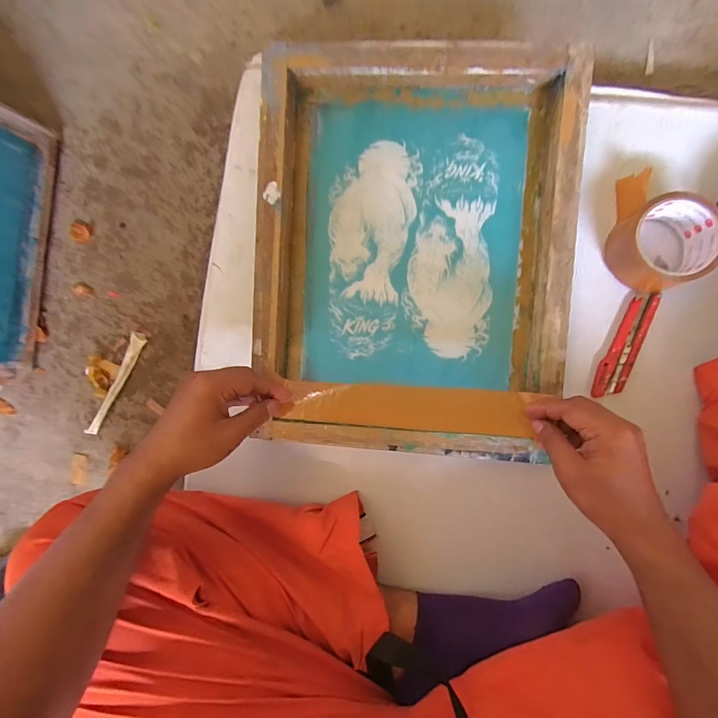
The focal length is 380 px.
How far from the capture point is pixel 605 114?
0.437 metres

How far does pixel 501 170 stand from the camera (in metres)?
0.449

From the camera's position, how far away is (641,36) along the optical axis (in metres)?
0.486

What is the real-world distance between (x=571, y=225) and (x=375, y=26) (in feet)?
1.237

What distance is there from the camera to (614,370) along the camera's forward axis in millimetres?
445

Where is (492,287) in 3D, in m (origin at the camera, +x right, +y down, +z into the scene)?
(0.161, -0.086, 0.463)

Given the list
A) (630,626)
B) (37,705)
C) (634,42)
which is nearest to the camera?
(37,705)

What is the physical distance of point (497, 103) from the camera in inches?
17.36

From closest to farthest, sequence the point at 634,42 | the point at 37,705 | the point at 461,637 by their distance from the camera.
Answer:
the point at 37,705 < the point at 461,637 < the point at 634,42

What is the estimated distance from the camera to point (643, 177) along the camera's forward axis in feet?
1.332

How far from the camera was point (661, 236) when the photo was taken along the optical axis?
0.443 m

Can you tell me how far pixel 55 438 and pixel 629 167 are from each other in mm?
865

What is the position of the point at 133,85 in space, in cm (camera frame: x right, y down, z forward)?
(-32.0, -38.9, 54.4)

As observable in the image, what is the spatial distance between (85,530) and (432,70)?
1.793 ft

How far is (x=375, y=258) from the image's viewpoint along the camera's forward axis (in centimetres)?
47.0

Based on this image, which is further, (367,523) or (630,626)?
(367,523)

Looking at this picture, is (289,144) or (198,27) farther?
(198,27)

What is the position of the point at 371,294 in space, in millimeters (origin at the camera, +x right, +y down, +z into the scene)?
(16, -79, 474)

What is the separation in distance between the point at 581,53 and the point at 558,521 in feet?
1.729

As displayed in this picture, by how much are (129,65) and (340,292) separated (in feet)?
1.489

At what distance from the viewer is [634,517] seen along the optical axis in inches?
12.33

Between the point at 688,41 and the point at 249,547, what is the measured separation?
0.816 metres

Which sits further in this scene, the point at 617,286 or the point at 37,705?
the point at 617,286
